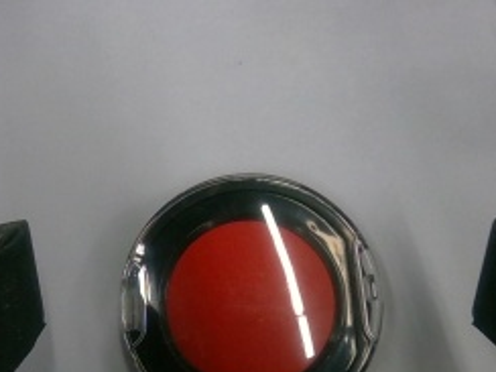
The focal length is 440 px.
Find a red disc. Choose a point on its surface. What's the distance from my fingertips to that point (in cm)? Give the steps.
Where the fingertips would meet: pixel (259, 269), depth ≈ 11.2 cm
Red disc: pixel (251, 295), depth ≈ 10.3 cm
Forward = object depth − fingertip depth = 10.3 − 11.2 = -0.9 cm
Right of the fingertips ≈ -0.3 cm
Down from the fingertips ≈ 0.6 cm
Distance = √(forward² + right² + down²) = √((-0.9)² + (-0.3)² + 0.6²) = 1.1 cm
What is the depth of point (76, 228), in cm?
11.7
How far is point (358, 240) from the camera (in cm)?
10.9
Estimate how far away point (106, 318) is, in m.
0.111
